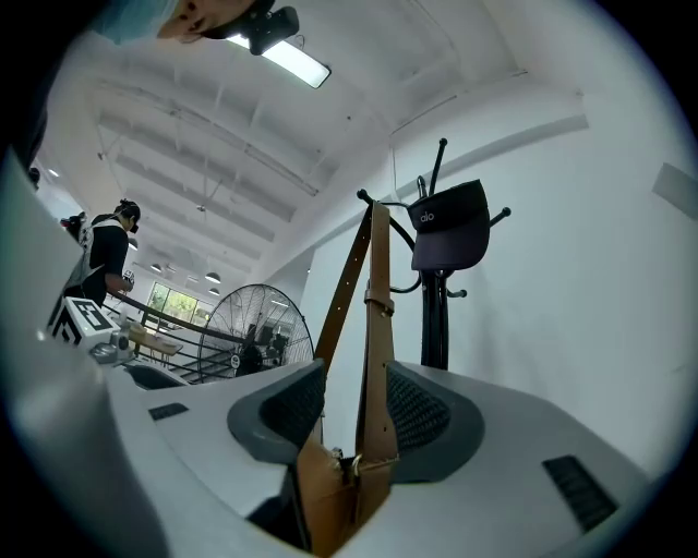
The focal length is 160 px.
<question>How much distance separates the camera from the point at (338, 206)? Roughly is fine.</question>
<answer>1.6 metres</answer>
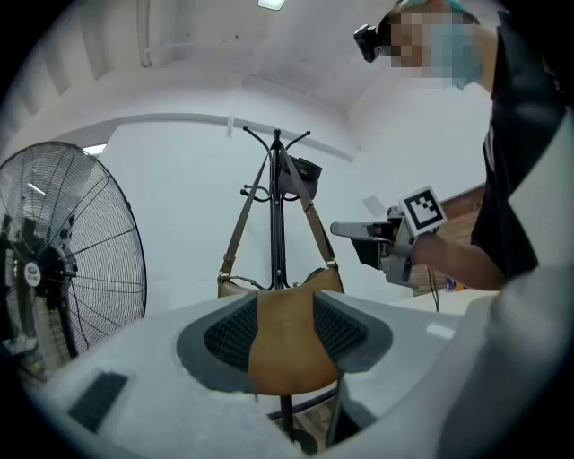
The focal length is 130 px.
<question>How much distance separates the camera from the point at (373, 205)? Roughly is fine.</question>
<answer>1.2 metres</answer>
